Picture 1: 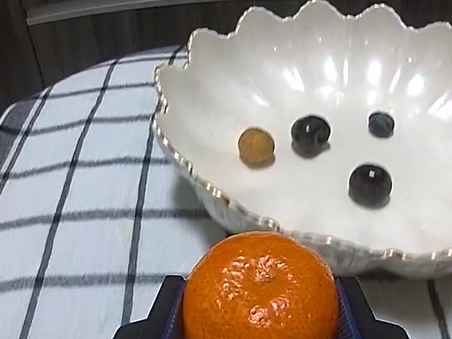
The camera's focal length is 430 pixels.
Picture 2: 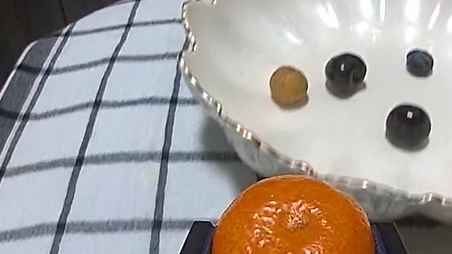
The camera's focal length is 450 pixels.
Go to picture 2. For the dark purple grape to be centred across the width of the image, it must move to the left.
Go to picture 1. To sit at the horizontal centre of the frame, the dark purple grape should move left.
